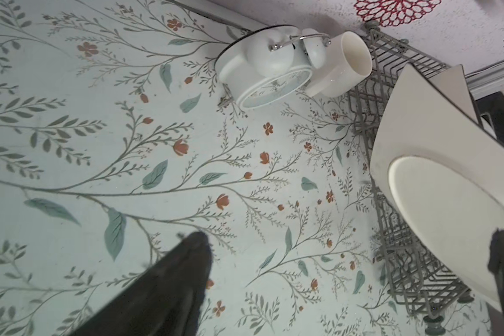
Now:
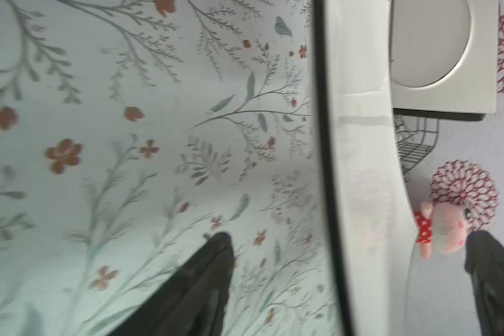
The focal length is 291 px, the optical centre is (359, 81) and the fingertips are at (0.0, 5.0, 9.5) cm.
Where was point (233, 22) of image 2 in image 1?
[268, 195]
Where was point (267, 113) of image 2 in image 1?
[305, 258]
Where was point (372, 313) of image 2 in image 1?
out of view
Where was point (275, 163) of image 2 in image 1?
[321, 303]
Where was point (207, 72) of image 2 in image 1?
[253, 239]
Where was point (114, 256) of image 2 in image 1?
out of view
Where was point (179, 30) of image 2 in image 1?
[232, 215]
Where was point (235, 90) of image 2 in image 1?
[276, 246]
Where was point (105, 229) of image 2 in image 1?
out of view
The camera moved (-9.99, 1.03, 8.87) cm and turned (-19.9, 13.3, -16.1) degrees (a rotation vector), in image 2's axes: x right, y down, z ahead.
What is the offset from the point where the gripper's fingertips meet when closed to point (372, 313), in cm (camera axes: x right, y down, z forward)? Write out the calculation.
In image 1: out of view, so can't triangulate
Estimated depth ≈ 8.5 cm
Right of the camera ≈ 0.4 cm
Down from the camera ≈ 6.4 cm
From the fingertips = (right, down, depth) - fingertips = (0.4, 6.4, 8.5) - (0.0, 5.0, 9.5) = (0.4, 1.4, -1.0) cm
If I closed now, would that point be between the fingertips? yes
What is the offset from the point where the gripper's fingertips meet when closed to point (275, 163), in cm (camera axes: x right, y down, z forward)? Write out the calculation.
In image 1: (321, 303)
Lens distortion: small
Without the rotation = (321, 303) rotated by (19.9, -13.3, 16.1) degrees = (219, 158)
Shift in x = 219 - 275 = -56 px
Pixels from centre = 219 - 359 = -140 px
Depth = (focal length * move right - pixels from centre * move ahead) / shift = (291 * (-9.99) - (-140) * 8.87) / (-56) = (-2907.09 - (-1241.8)) / (-56) = -1665.29 / (-56) = 29.7 cm
Right of the camera ≈ -8.6 cm
Down from the camera ≈ 7.9 cm
From the fingertips = (right, down, depth) - fingertips = (-8.6, 7.9, 29.7) - (0.0, 5.0, 9.5) = (-8.6, 2.9, 20.2) cm
If I closed now, would that point be between the fingertips? no
